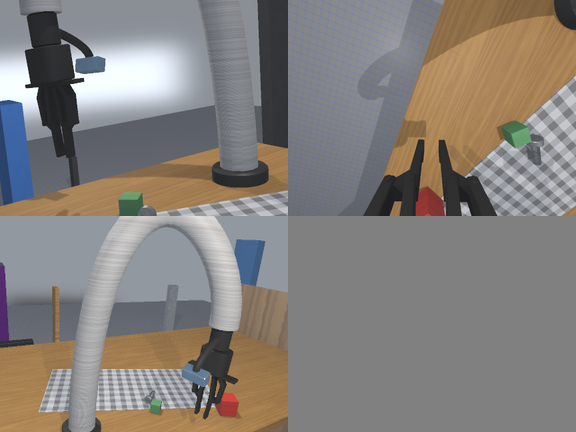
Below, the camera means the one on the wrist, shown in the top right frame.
Pixel (429,168) — depth? Measure in inches. Leave out the unit. Answer: 9
The bolt near (535,148) — depth? Measure in inches. Leave out the unit. Answer: 8
The block near (429,204) — depth? Measure in inches. Leave out the unit. Answer: 8
Pixel (453,147) — depth? Measure in inches. Leave out the unit. Answer: 8
Pixel (557,164) — depth? Measure in inches. Leave out the unit. Answer: 9
